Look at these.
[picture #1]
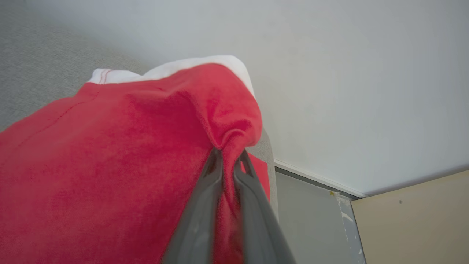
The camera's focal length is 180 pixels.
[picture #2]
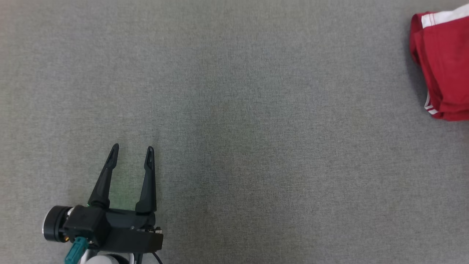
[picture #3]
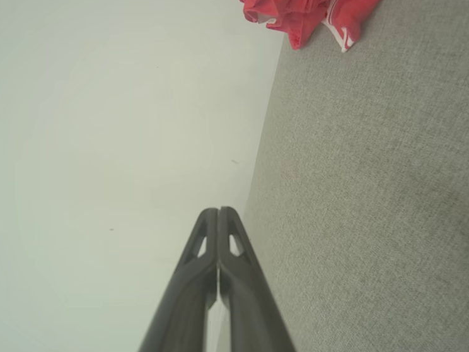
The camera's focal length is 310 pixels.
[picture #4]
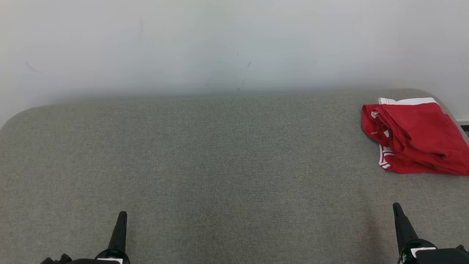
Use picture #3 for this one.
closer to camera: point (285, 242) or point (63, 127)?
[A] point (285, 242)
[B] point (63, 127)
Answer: A
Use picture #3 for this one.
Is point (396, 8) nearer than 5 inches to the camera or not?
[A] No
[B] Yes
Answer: A
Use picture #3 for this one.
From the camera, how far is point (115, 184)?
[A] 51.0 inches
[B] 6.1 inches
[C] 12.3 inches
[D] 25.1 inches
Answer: D
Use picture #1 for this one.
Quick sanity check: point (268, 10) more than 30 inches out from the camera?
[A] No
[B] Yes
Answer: A
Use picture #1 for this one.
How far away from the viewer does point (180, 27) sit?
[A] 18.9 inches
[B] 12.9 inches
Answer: B
